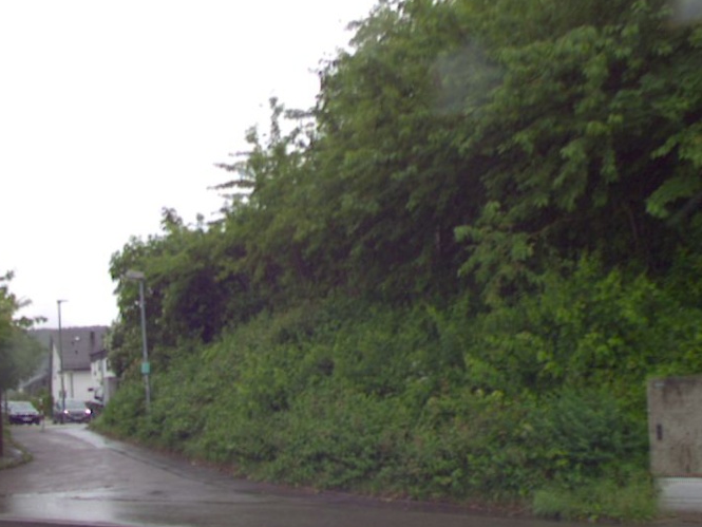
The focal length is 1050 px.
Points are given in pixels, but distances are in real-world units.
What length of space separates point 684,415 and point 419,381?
169 inches

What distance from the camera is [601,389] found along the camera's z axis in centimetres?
1389

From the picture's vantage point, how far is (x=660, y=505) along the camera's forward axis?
1232 cm

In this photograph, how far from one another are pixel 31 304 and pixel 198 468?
625 cm

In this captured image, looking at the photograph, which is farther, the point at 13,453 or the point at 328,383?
the point at 13,453

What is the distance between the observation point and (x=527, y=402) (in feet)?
45.7

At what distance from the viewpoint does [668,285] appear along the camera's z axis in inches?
597

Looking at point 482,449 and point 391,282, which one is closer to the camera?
point 482,449

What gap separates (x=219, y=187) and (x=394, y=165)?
259 inches

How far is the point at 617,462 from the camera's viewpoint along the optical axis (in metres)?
12.8

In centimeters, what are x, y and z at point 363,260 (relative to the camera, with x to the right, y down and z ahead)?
(19, -4, 1904)

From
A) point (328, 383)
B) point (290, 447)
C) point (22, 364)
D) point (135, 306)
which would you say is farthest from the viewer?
point (135, 306)

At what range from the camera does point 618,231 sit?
52.1 ft

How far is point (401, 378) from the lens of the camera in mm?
16281

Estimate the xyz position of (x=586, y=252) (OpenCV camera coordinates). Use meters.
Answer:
(2.98, -0.09, 14.34)

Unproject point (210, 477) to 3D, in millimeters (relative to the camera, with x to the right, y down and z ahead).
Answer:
(-2392, 3534, 17638)

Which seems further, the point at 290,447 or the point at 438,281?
the point at 438,281

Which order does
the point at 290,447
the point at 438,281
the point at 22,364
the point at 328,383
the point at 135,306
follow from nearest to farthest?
the point at 290,447 < the point at 328,383 < the point at 438,281 < the point at 22,364 < the point at 135,306

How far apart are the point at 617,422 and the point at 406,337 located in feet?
17.5

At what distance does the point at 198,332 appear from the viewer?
2830 centimetres

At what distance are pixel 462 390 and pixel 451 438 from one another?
1089mm

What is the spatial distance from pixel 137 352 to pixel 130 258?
265cm

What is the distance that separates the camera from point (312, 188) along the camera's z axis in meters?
17.4
